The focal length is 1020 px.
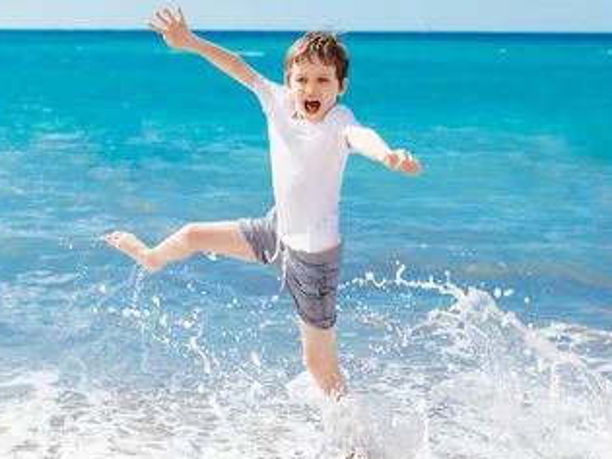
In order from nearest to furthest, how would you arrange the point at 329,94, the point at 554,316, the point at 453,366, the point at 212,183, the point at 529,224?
the point at 329,94 < the point at 453,366 < the point at 554,316 < the point at 529,224 < the point at 212,183

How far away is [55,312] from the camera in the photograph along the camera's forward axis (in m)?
8.51

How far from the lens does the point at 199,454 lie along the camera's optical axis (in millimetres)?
5578

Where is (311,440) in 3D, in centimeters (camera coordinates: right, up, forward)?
(3, -121, 585)

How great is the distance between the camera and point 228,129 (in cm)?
2614

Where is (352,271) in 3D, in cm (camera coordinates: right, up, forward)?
(47, -42, 1029)

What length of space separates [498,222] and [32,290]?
20.4 feet

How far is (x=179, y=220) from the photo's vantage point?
43.1ft

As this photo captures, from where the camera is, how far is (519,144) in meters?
23.2

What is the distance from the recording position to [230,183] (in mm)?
16493

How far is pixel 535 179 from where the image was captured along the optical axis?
17.3 m

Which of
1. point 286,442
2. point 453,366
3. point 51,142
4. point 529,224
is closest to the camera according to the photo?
point 286,442

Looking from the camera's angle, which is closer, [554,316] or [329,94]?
[329,94]

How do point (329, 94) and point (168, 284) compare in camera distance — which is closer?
point (329, 94)

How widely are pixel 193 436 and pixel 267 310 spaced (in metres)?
2.86

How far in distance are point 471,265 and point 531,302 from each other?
4.74 ft

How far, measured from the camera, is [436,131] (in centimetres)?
2647

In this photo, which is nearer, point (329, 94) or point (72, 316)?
point (329, 94)

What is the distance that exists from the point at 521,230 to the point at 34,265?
581 centimetres

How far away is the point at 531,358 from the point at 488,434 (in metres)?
1.44

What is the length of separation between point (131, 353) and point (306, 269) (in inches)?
117

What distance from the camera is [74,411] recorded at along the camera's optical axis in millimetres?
6173

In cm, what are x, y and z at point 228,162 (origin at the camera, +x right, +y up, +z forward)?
(-147, 127, 1931)
